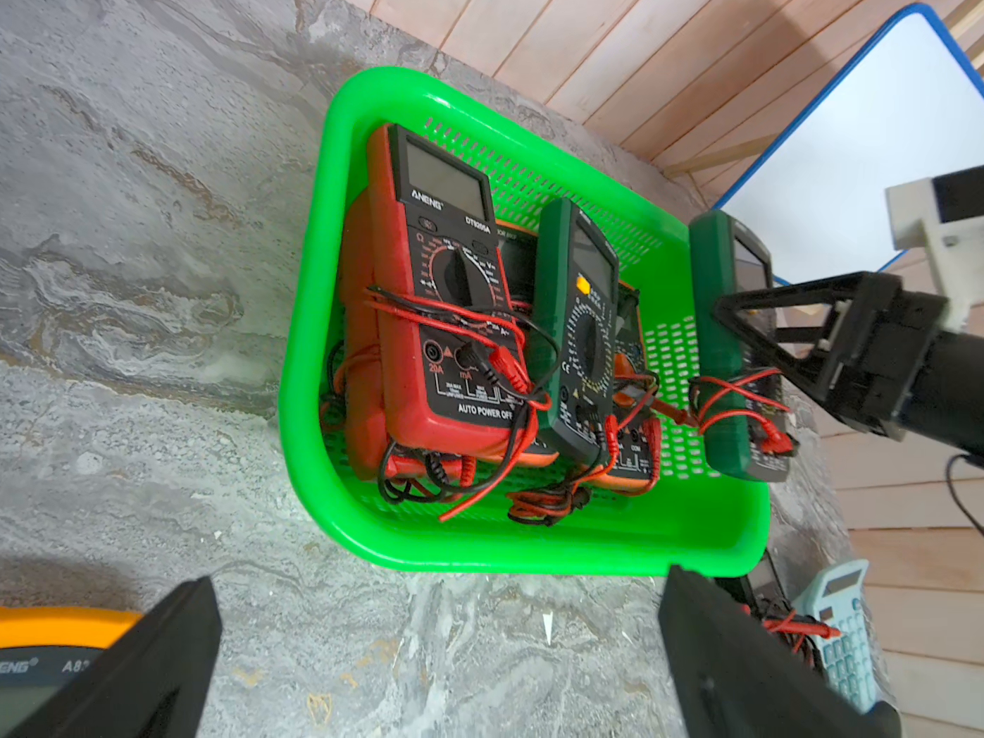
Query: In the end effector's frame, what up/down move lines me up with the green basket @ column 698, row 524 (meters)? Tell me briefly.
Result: It's 0.201 metres down in the gripper's frame.
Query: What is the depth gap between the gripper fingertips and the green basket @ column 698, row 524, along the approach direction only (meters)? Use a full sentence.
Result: Along the gripper's pointing direction, the green basket @ column 698, row 524 lies ahead of the fingertips by 0.194 metres.
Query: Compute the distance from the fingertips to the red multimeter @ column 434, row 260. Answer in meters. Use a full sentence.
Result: Measured from the fingertips, the red multimeter @ column 434, row 260 is 0.176 metres away.
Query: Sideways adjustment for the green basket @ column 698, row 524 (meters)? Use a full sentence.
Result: To be in line with the green basket @ column 698, row 524, the fingertips should slide 0.197 metres to the right.
